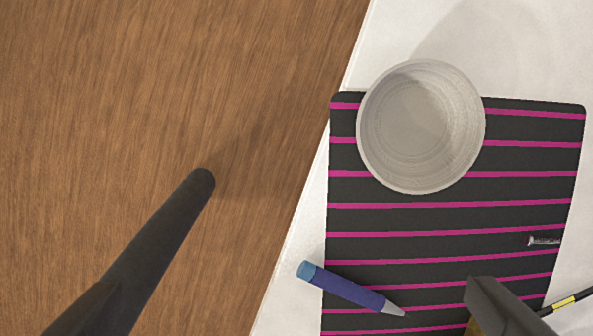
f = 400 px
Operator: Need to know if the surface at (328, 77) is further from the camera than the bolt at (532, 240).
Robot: yep
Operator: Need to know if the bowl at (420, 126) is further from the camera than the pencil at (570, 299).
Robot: nope
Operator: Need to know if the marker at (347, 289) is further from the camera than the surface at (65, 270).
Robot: nope
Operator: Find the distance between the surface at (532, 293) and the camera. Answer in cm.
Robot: Roughly 36.7 cm.
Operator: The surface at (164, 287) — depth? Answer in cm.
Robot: The camera is 127.1 cm from the surface at (164, 287).
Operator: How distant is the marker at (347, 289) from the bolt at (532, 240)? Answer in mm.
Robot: I'd say 187 mm.
